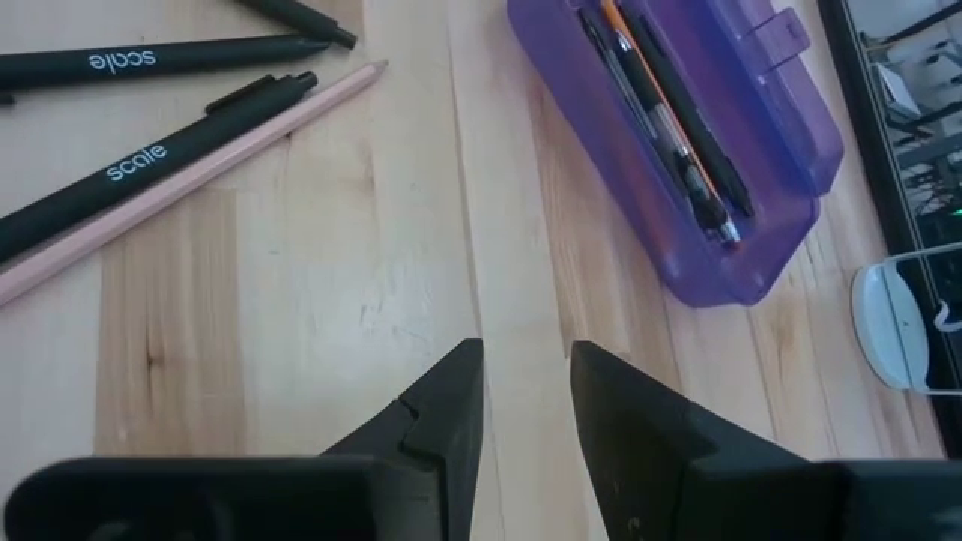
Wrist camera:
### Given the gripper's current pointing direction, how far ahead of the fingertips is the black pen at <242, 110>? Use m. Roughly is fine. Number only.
0.09

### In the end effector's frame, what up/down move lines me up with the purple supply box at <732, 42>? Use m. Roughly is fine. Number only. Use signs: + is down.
-0.09

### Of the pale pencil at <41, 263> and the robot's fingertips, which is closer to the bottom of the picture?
The robot's fingertips.

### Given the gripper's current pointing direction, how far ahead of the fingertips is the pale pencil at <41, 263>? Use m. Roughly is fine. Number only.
0.04

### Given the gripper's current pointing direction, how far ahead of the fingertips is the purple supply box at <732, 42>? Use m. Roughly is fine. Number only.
0.25

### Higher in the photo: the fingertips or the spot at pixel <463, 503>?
The fingertips.

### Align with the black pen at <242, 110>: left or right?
left

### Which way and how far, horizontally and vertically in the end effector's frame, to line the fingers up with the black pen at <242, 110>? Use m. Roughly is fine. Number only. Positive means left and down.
[0.10, -0.05]

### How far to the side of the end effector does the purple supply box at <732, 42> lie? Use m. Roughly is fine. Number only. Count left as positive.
-0.15

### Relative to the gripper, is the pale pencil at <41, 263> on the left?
Yes.

